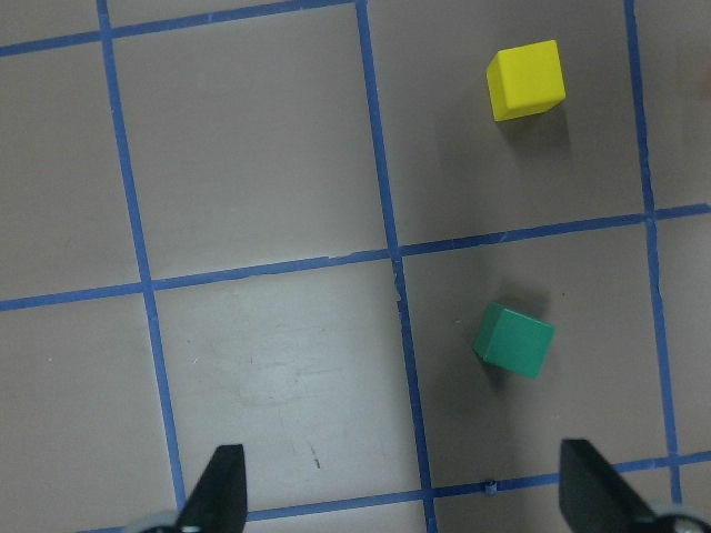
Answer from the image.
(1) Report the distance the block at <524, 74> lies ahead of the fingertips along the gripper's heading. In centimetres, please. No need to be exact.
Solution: 29 cm
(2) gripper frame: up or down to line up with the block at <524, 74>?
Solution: up
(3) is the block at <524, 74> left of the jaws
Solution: no
